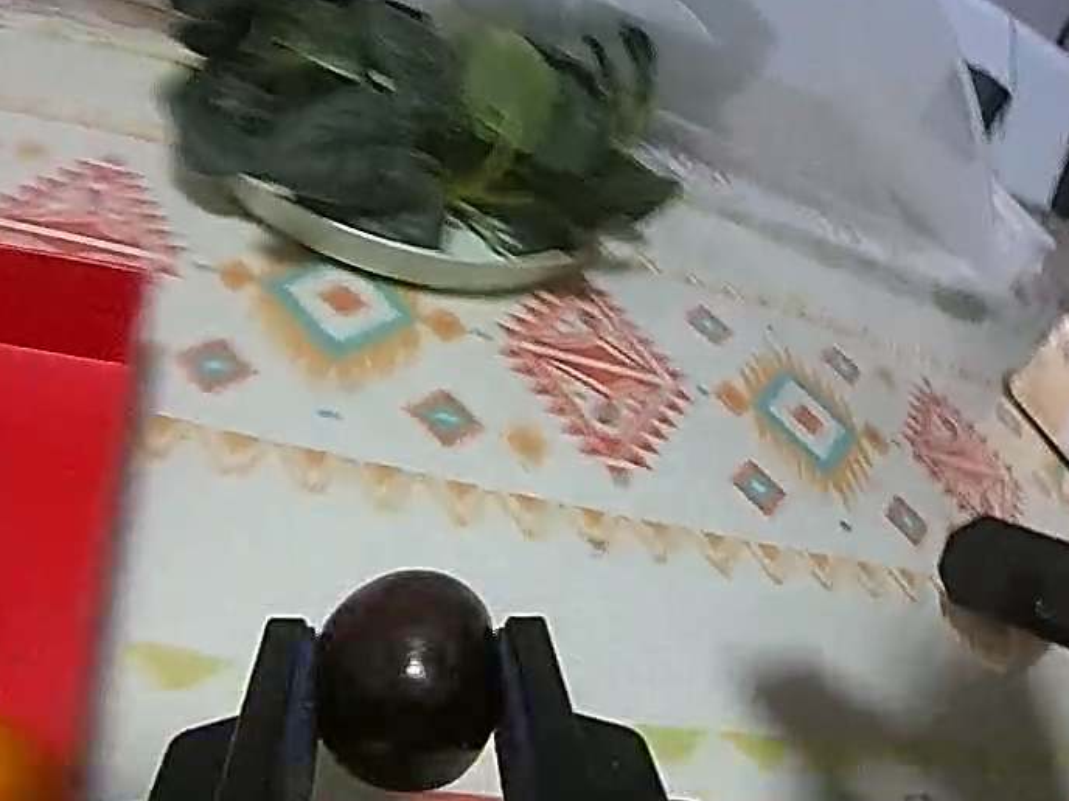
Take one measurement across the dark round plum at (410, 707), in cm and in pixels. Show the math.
Physical span ≈ 2.9 cm
Opposite edges: (400, 572), (417, 792)
Span in the image = √((417 - 400)² + (792 - 572)²) = 221 px
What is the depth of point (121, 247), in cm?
30.3
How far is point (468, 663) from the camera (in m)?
0.115
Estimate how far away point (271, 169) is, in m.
0.283
